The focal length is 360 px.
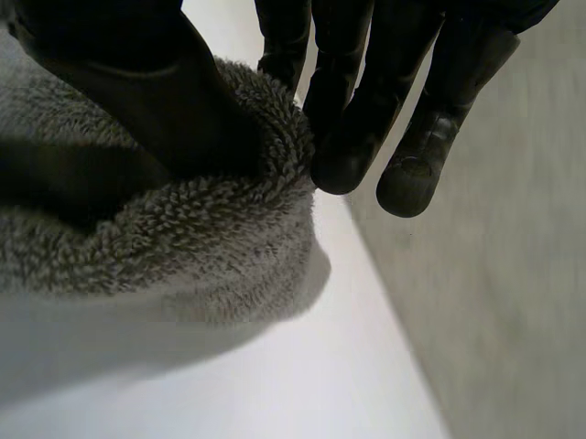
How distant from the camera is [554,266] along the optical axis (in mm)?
514

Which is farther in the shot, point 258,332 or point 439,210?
point 439,210

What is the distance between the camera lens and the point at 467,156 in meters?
0.576

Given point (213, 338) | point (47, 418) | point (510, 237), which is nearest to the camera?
point (47, 418)

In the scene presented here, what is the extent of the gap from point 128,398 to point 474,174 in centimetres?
56.0

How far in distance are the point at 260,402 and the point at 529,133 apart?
0.532 meters

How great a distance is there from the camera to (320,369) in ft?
1.175

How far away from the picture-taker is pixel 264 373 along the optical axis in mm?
289

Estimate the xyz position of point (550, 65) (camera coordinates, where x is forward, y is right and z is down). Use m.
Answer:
(0.521, 0.381, -0.221)

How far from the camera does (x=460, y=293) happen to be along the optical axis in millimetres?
575

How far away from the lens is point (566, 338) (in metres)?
0.504

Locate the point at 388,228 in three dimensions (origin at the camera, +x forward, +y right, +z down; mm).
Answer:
(637, 174, 21)

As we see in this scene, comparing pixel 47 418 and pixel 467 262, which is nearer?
pixel 47 418

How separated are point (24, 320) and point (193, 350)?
0.104m

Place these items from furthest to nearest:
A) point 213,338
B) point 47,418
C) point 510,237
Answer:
1. point 510,237
2. point 213,338
3. point 47,418

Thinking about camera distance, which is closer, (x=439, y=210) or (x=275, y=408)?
(x=275, y=408)

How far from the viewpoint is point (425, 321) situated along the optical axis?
601 millimetres

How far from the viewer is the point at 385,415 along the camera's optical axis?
1.402 ft

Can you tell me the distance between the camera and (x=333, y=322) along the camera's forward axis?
0.425 metres

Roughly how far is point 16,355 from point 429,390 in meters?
0.601

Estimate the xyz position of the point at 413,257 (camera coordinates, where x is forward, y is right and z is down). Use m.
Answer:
(0.615, 0.211, 0.070)

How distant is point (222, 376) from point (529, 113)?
55.9 centimetres

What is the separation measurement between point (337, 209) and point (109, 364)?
47.3 centimetres
